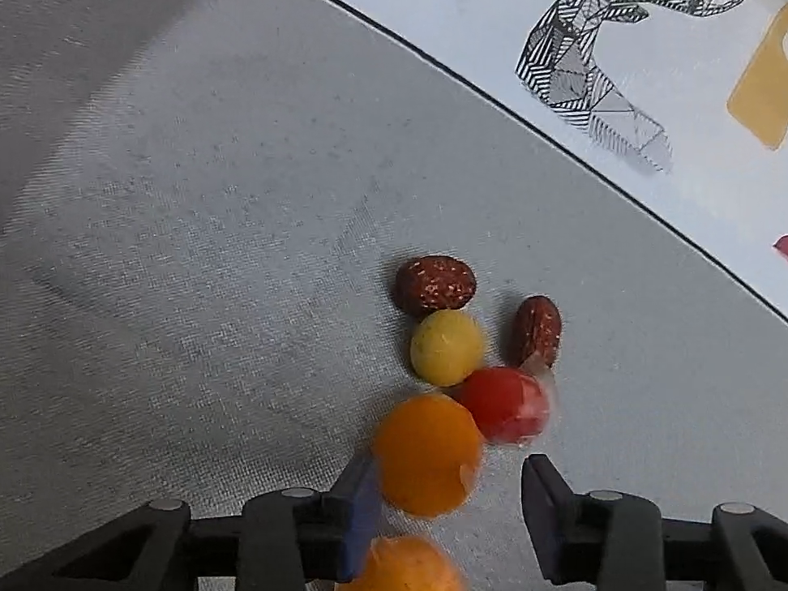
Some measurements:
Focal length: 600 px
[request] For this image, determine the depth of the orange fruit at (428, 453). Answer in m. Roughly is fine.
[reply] 0.18 m
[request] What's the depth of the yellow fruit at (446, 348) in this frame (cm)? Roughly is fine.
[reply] 21 cm
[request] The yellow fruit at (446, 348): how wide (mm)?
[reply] 29 mm
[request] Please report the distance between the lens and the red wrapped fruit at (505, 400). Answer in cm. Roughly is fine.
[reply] 21 cm
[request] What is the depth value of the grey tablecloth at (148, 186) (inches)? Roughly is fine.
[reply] 8 in
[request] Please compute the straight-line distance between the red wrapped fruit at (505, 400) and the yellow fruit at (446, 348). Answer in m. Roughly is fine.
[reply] 0.03 m
